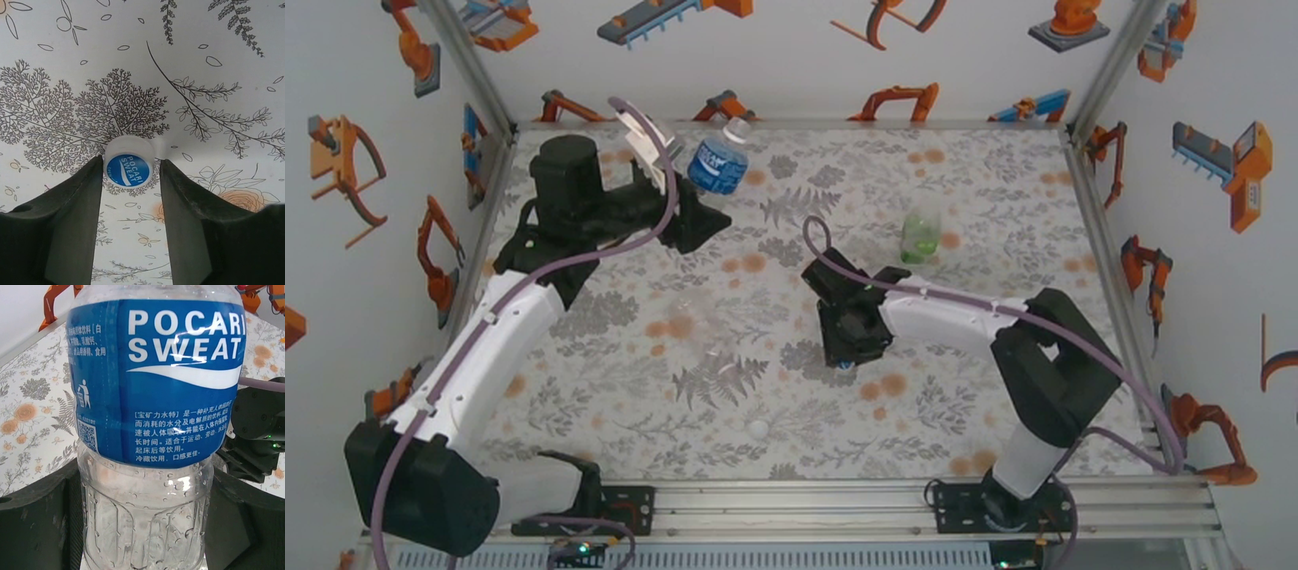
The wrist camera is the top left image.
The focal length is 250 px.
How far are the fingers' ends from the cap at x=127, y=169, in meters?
0.015 meters

